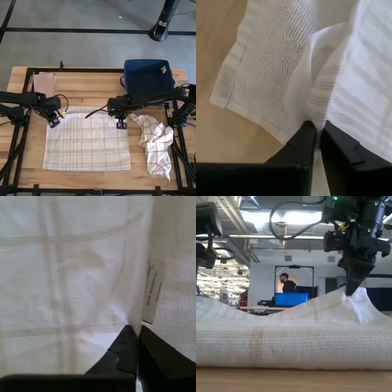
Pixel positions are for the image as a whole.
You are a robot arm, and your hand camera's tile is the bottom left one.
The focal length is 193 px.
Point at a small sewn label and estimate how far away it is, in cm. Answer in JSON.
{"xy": [152, 291], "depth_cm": 17.3}
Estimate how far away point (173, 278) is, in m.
0.173
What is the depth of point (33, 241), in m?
0.165
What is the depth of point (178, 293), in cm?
17.4
